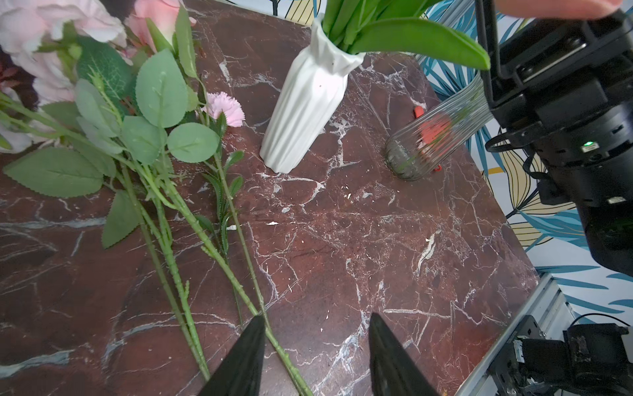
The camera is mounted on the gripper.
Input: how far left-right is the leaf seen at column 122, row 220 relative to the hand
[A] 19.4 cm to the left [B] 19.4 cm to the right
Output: [A]
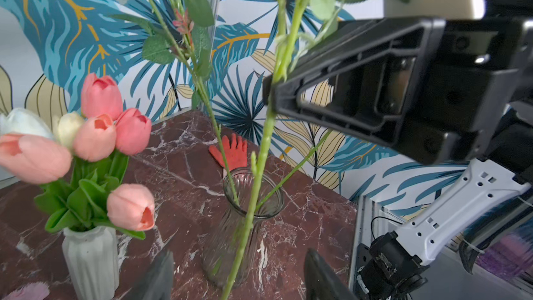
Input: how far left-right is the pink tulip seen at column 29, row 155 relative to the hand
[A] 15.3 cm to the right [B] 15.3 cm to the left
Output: [B]
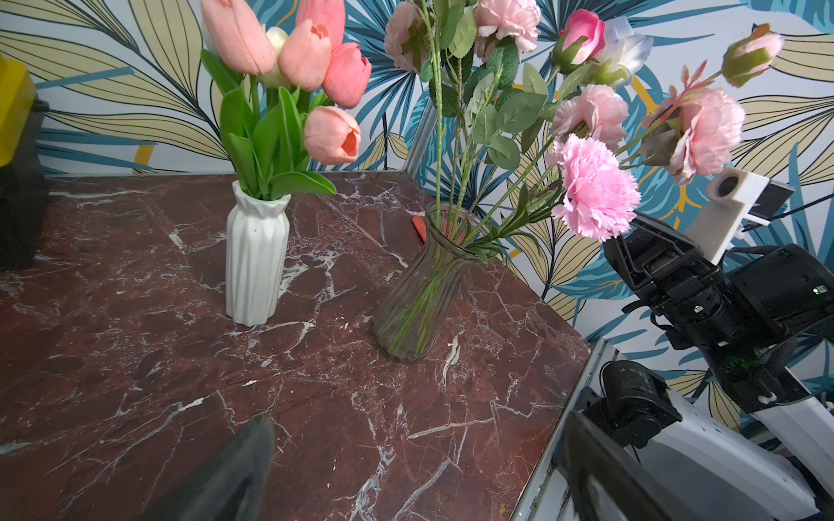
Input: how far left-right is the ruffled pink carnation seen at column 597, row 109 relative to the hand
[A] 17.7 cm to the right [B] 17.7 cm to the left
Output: [A]
